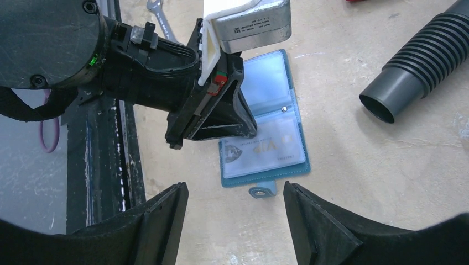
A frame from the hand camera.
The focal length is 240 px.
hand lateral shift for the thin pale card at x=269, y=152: right by 39mm
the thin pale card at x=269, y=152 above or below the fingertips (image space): above
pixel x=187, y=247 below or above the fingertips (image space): below
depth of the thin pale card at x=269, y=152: 274mm
